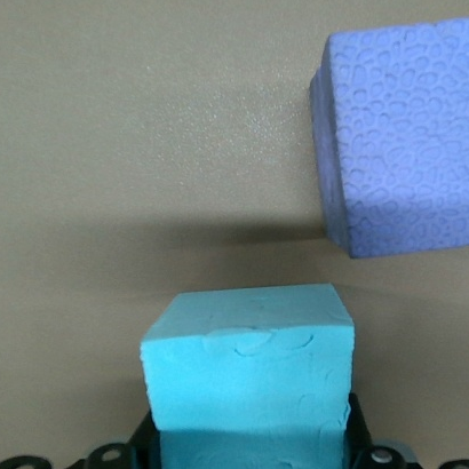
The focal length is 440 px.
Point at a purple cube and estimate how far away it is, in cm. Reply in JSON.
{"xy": [437, 128], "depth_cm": 11.3}
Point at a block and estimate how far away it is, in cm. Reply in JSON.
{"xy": [249, 381], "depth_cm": 12.6}
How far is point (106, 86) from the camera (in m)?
0.17
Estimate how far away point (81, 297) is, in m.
0.18
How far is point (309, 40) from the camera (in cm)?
16.7
